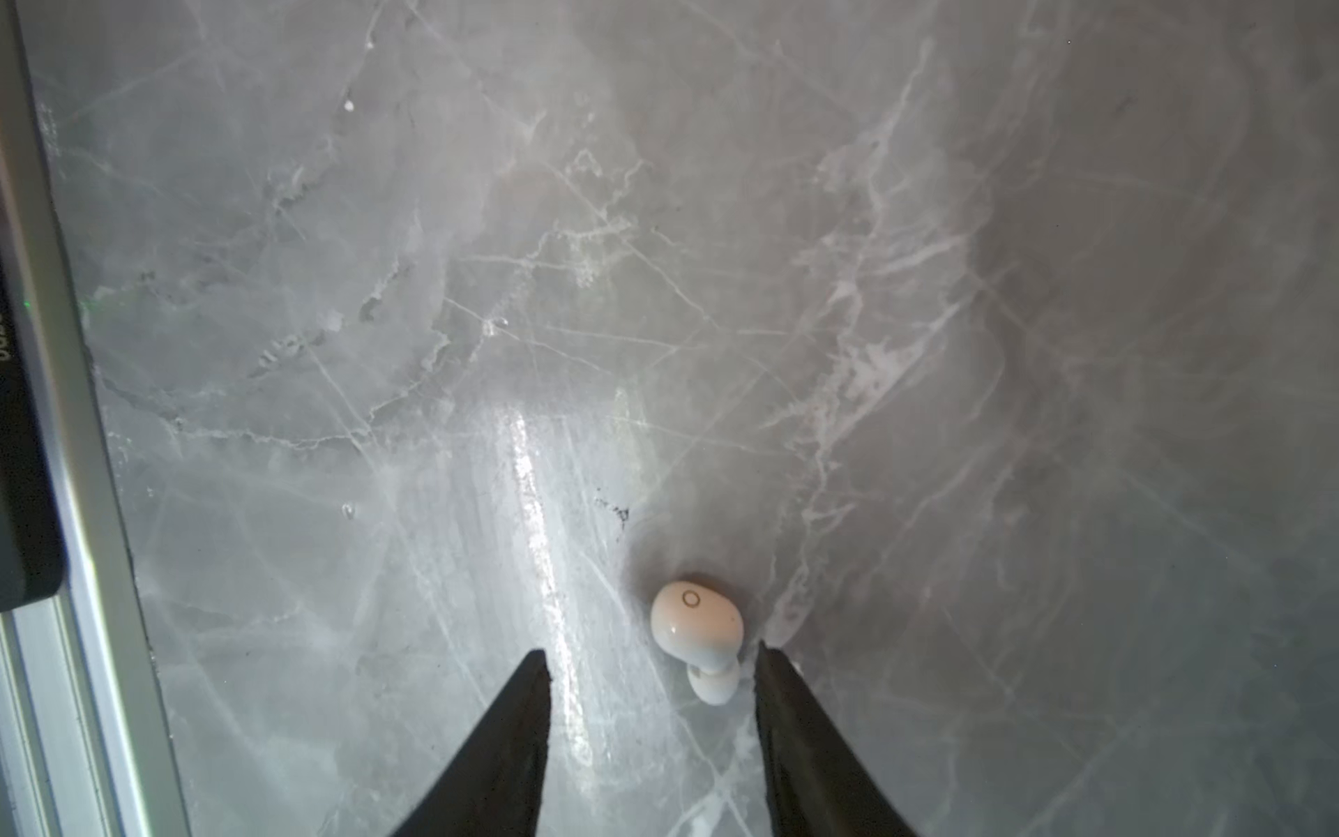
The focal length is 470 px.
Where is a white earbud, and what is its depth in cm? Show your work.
Location: (694, 617)
Edges: (666, 586), (739, 680)
Span in the image = √((739 − 666)² + (680 − 586)²) = 119 px
Real span ≈ 2.7 cm
Depth = focal length × real span / span in the image = 470 × 2.7 / 119 = 10.7 cm
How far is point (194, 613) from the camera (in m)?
0.147
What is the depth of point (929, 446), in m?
0.106
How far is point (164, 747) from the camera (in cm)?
15.3
